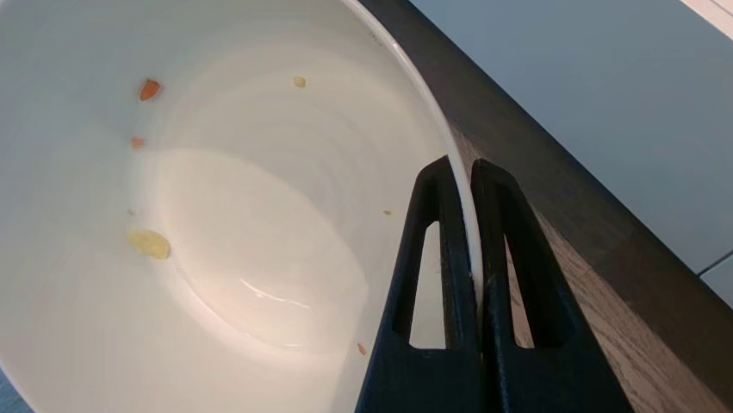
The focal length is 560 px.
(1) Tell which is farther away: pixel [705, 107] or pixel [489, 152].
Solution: pixel [489, 152]
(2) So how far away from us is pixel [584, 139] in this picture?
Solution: 0.637m
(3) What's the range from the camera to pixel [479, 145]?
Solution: 0.824m
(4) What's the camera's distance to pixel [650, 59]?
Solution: 0.468m
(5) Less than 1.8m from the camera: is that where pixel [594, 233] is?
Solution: yes
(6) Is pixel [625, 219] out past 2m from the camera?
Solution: no
